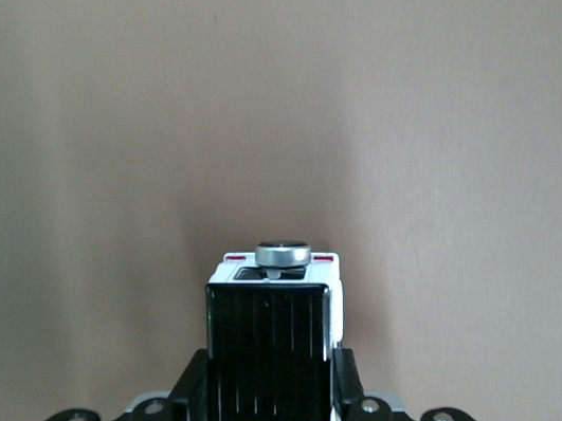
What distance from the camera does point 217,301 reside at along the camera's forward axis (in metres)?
0.13

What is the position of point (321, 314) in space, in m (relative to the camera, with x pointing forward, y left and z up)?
(0.130, -0.013, -0.033)

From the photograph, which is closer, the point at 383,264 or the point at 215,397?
the point at 215,397

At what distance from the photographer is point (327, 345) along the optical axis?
13.1cm

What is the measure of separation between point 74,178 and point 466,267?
0.599 feet

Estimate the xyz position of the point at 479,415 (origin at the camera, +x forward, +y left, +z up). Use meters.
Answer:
(0.175, -0.088, -0.090)

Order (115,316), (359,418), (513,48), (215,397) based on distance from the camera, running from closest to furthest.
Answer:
(359,418)
(215,397)
(513,48)
(115,316)

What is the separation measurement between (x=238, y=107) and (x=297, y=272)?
8.4cm

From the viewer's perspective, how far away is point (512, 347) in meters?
0.17

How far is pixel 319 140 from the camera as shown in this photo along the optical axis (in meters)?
0.18

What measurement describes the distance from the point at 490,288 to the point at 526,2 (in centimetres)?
12.4

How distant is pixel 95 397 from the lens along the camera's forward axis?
0.20m

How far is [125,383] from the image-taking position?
0.19 meters

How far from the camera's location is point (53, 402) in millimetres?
198

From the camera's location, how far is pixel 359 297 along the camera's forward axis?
180mm

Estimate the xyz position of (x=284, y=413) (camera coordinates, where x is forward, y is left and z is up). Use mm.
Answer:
(131, -1, -66)

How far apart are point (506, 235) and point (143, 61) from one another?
180 mm

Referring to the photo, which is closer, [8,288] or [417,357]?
[417,357]

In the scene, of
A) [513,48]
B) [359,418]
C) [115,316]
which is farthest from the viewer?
[115,316]

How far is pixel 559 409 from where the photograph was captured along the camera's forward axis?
171 mm

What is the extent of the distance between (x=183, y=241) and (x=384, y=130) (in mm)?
103

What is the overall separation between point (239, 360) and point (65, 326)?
4.30 inches

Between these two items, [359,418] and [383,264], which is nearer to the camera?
[359,418]
